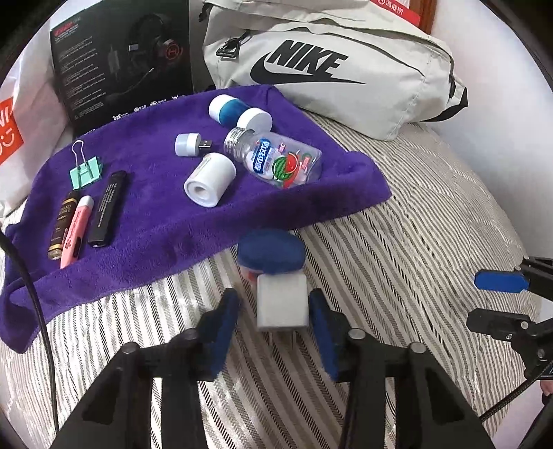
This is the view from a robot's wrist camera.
Compute the depth of the spot at pixel (319,216) in camera coordinates.
The image puts the spot at pixel (319,216) at a depth of 15.1 centimeters.
Depth reading at the spot at pixel (152,214)?
In this image, the depth of the spot at pixel (152,214) is roughly 14.7 centimeters.
Please tell me the depth of the spot at pixel (128,227) as seen from the camera.
Judging by eye, the spot at pixel (128,227) is 14.0 centimeters from the camera.
Say the depth of the spot at pixel (352,186).
The spot at pixel (352,186) lies at roughly 13.8 centimeters from the camera.
Depth estimate for the spot at pixel (149,87), please.
The spot at pixel (149,87) sits 20.9 centimeters from the camera.
Which one is closer to the lens, the spot at pixel (381,294) or the spot at pixel (250,65), in this image?
Of the spot at pixel (381,294) and the spot at pixel (250,65), the camera is closer to the spot at pixel (381,294).
